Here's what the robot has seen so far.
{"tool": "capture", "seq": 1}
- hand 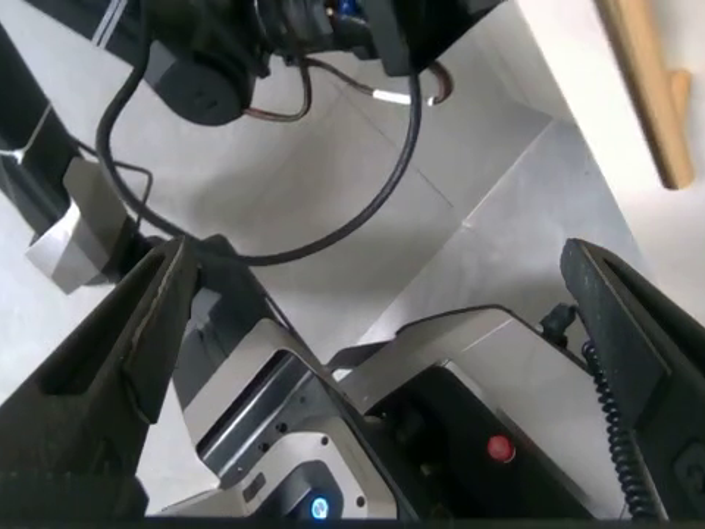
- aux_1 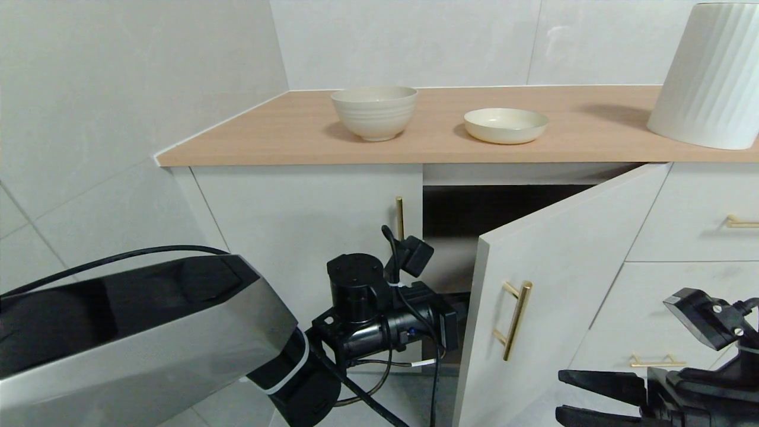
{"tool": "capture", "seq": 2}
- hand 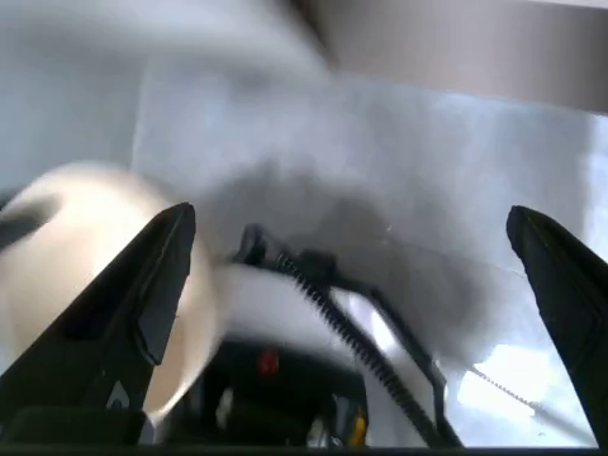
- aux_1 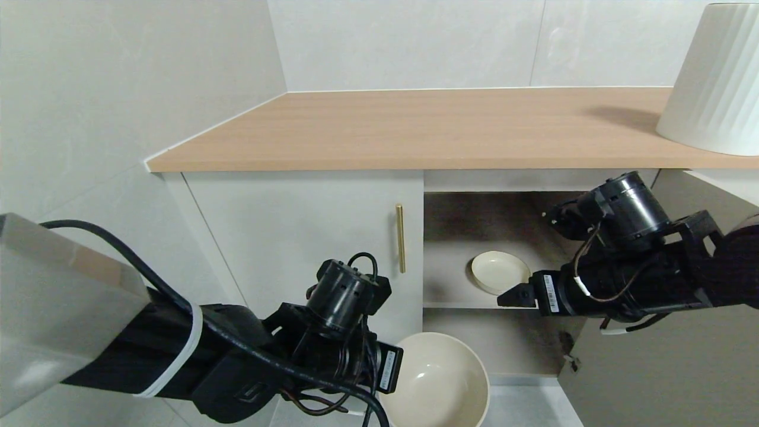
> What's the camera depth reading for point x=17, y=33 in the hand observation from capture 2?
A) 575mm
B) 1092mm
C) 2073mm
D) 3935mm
A
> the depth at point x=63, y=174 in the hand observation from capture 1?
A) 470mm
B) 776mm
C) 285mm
A
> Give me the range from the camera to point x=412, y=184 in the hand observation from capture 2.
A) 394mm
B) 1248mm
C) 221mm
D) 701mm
D
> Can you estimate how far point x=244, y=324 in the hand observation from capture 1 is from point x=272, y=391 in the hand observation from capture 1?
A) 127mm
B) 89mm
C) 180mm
B
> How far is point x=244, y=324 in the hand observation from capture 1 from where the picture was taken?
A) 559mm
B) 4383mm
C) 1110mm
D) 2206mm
A
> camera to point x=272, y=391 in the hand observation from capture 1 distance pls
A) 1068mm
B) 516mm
B
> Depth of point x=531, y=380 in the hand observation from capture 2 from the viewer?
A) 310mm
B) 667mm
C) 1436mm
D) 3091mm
B
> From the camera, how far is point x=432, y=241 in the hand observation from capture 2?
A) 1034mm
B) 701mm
B
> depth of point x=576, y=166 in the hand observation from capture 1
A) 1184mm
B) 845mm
B
